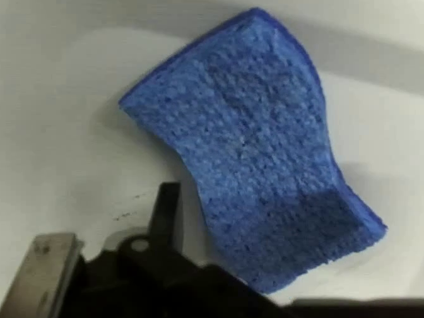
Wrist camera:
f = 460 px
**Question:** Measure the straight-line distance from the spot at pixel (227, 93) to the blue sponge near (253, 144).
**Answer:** Approximately 0.024 m.

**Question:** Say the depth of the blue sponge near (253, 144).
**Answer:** It's about 0.181 m away.

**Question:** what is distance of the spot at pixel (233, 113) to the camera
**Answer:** Close to 0.176 m.

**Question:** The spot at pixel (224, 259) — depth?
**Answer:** That's 0.220 m.

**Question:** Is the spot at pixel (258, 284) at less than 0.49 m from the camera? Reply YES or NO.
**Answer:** YES

